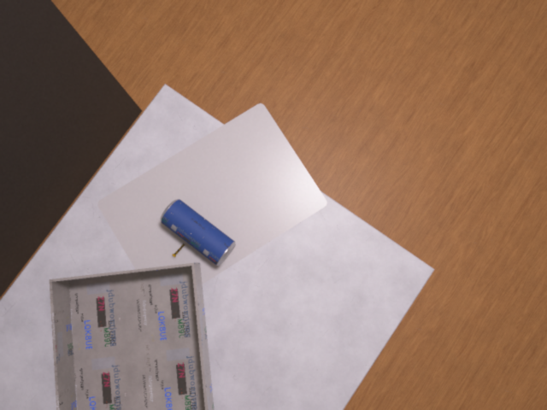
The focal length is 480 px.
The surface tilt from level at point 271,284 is 0 degrees.
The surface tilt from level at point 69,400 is 90 degrees.
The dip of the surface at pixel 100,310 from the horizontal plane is 0 degrees.
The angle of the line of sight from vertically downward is 7 degrees.
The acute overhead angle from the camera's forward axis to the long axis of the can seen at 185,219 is 57 degrees.
